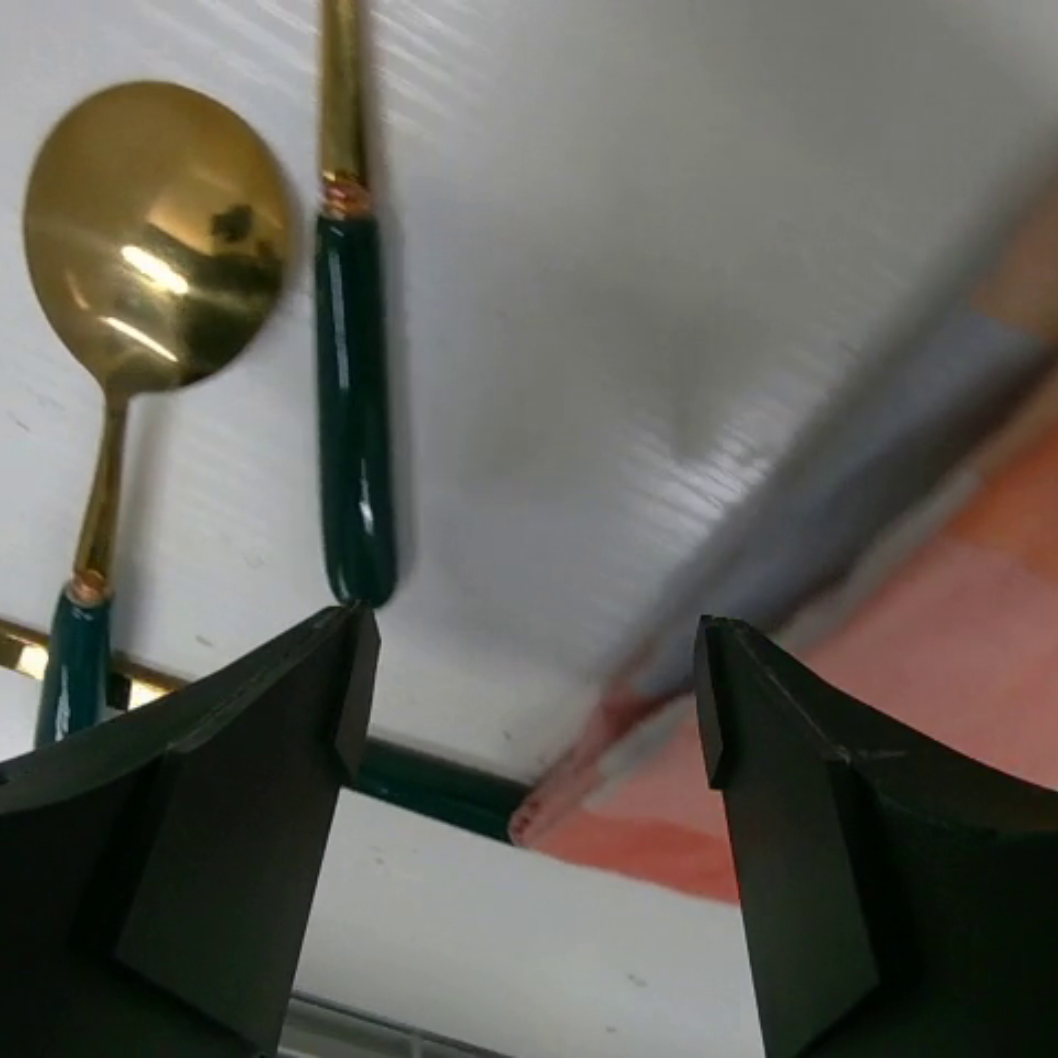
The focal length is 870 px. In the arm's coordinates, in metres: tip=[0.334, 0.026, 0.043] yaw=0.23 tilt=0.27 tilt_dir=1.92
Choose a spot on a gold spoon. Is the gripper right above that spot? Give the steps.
Gold spoon: at (157, 221)
Going straight down, the gripper lands at: (540, 527)
Gap right in the image ≈ -0.059 m
Gap up in the image ≈ 0.063 m
Image right, in the arm's axes = (cos(yaw), sin(yaw)) = (cos(0.23), sin(0.23)) = (0.974, 0.228)
Image up, in the arm's axes = (-sin(yaw), cos(yaw)) = (-0.228, 0.974)
Move = gap right × image right + gap up × image up = -0.059 × (0.974, 0.228) + 0.063 × (-0.228, 0.974) = (-0.072, 0.048) m
Target = tip + move = (0.334, 0.026) + (-0.072, 0.048) = (0.262, 0.074) m
Distance to move = √((-0.072)² + 0.048²) = 0.087 m
Lined up (within 0.02 m)? 0.087 ≥ 0.02, so no
